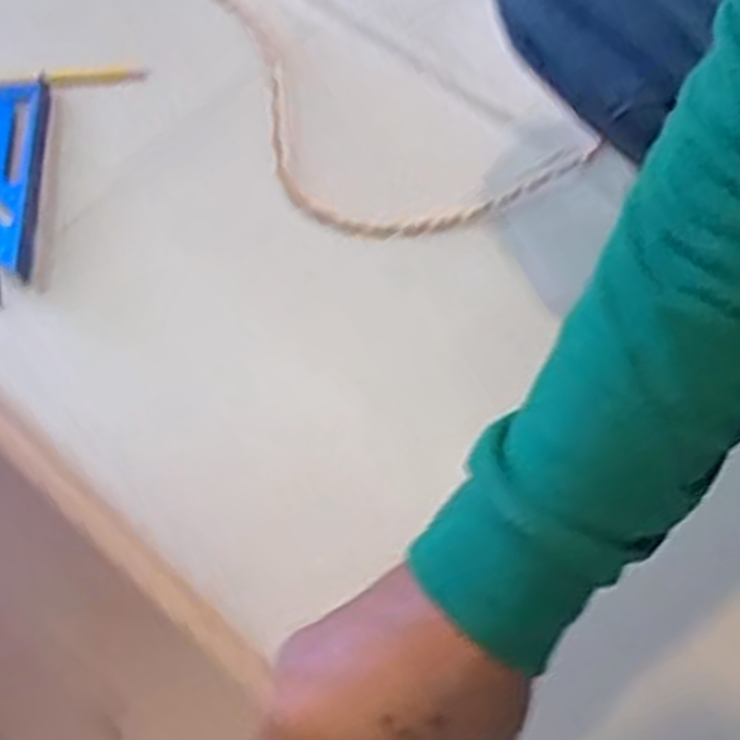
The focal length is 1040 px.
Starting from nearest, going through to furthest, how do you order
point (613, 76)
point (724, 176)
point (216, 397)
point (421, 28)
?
point (724, 176), point (613, 76), point (216, 397), point (421, 28)

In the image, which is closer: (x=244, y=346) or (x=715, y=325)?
(x=715, y=325)

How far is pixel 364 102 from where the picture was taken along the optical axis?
77.6cm

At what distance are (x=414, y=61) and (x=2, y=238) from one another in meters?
0.326

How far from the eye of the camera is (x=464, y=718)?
333 millimetres

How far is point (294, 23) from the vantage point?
817 millimetres

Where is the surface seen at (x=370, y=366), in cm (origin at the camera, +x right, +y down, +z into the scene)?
(0.0, -0.2, 73.5)

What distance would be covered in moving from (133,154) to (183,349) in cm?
15.9

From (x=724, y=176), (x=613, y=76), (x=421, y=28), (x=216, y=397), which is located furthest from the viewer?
(x=421, y=28)

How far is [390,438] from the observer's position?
725 millimetres

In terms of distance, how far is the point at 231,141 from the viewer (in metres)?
0.784

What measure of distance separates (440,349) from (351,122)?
0.579 ft

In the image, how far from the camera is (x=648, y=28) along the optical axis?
493 mm

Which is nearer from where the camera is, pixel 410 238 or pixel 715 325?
pixel 715 325

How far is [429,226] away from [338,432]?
6.08 inches

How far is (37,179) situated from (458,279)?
0.306 m

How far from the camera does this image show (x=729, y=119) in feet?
1.036

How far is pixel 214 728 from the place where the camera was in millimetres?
517

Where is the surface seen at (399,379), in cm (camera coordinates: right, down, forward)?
(2.1, 0.7, 73.6)

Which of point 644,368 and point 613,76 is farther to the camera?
point 613,76

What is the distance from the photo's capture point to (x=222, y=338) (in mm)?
722

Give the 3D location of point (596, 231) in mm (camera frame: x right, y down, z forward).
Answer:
(162, -98, 762)

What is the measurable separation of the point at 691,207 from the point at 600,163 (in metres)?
0.438
